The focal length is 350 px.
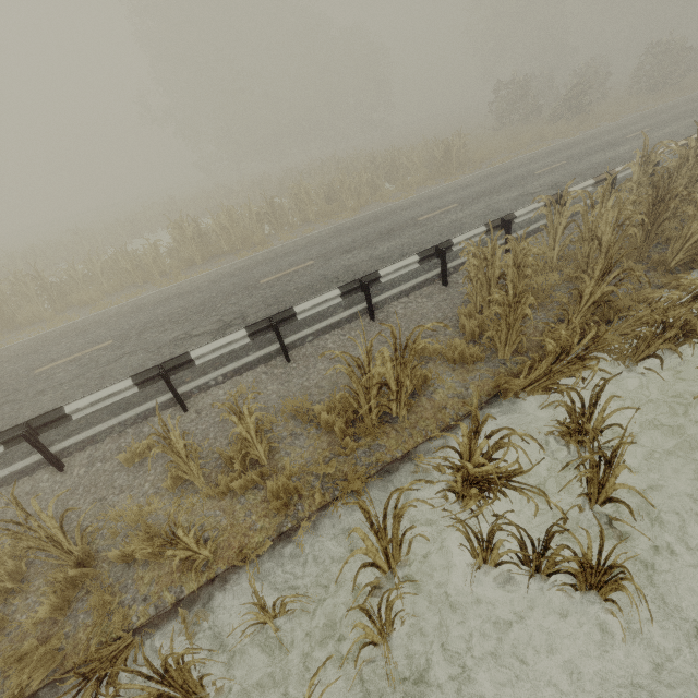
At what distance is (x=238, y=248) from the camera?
15258 mm

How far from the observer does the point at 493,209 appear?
36.8 feet

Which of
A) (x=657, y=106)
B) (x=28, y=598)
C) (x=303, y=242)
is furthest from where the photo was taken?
(x=657, y=106)

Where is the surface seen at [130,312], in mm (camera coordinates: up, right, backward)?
(1115, -6672, -10648)

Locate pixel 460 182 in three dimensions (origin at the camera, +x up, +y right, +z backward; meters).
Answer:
(7.45, 5.01, -15.63)

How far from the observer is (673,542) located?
3.76 meters

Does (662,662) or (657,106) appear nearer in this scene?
(662,662)

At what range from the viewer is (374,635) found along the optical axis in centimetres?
305

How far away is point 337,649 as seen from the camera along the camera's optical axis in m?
3.63

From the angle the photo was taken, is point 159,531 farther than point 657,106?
No

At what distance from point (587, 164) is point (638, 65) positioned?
21783mm

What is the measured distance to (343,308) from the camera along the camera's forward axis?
7930 mm

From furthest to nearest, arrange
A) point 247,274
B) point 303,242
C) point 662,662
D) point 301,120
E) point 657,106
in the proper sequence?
point 301,120 > point 657,106 > point 303,242 > point 247,274 > point 662,662

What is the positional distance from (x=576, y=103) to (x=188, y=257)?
26965 mm

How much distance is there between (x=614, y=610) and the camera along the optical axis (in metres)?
3.41

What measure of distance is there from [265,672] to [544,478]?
3963mm

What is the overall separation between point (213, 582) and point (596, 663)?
12.5ft

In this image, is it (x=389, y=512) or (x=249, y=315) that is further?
(x=249, y=315)

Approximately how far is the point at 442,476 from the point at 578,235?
278 inches

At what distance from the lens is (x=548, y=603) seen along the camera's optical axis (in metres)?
3.56

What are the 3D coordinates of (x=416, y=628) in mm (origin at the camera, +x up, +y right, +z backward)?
(-2910, 698, -3631)

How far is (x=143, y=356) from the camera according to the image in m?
7.91
